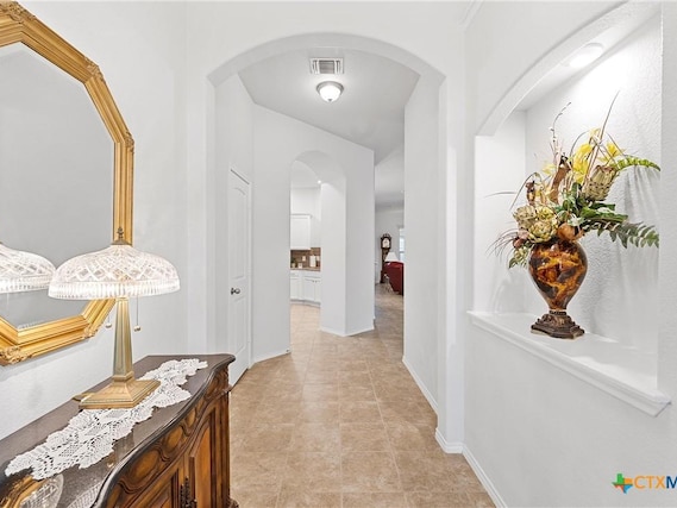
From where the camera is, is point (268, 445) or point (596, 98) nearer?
point (596, 98)

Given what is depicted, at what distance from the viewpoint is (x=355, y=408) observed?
2706mm

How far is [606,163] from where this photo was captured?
124cm

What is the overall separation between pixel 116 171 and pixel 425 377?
9.51 feet

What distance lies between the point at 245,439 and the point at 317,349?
7.01 feet

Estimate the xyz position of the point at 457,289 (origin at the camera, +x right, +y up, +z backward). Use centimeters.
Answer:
(81, -24, -213)

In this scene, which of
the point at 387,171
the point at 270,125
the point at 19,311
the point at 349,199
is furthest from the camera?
the point at 387,171

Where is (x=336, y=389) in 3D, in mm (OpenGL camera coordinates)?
(-27, -1346, -3082)

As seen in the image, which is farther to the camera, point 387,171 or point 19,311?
point 387,171

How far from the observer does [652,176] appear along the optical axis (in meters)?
1.19

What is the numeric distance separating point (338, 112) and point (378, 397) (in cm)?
334

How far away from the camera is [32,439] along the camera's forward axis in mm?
875

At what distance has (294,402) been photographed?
9.21 feet

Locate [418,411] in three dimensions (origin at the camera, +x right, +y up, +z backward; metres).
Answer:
(0.69, -1.36, -2.70)

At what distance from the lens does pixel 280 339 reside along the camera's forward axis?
4108 mm

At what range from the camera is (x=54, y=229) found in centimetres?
108

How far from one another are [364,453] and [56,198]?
2207 millimetres

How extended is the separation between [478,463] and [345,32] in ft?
9.54

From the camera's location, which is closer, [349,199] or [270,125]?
[270,125]

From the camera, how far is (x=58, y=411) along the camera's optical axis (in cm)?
103

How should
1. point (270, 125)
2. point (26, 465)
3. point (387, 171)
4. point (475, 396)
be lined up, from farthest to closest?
point (387, 171), point (270, 125), point (475, 396), point (26, 465)

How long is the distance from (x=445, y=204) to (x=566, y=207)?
37.0 inches

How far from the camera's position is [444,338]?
7.14 ft
